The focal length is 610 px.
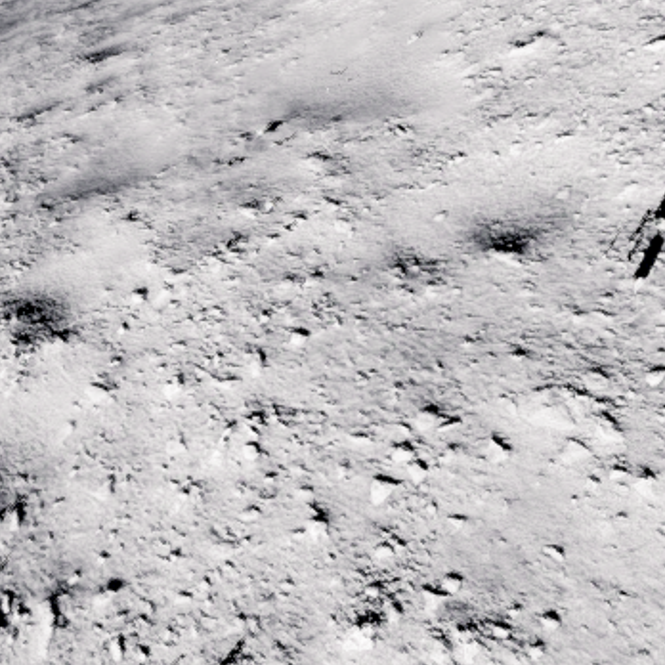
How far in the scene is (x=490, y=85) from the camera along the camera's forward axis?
2.96 metres

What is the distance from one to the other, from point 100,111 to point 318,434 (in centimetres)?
392

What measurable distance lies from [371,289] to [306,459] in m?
0.77

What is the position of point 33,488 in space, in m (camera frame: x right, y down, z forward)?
(-1.17, 0.61, 2.34)

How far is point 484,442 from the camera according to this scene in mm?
1917

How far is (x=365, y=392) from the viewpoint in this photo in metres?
2.16

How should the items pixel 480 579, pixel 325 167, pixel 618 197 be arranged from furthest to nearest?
pixel 325 167 → pixel 618 197 → pixel 480 579

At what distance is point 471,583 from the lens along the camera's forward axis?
1.66 meters

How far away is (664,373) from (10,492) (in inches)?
94.1

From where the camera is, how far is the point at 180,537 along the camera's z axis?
6.58 ft

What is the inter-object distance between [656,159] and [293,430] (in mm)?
1766

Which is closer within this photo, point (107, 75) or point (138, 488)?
point (138, 488)

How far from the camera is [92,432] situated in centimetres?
243

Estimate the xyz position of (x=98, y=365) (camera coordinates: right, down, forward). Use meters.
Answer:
(-1.04, 0.15, 2.68)

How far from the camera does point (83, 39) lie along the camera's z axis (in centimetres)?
692

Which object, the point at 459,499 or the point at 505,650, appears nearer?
the point at 505,650

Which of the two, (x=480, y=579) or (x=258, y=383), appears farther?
(x=258, y=383)

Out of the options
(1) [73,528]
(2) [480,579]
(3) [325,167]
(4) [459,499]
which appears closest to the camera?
(2) [480,579]

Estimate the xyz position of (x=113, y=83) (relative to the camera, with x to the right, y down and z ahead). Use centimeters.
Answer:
(-189, -214, 529)

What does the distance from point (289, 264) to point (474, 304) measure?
33.9 inches

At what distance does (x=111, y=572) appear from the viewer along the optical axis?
2.00m

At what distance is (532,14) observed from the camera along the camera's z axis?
10.3 ft

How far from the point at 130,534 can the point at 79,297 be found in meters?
1.43
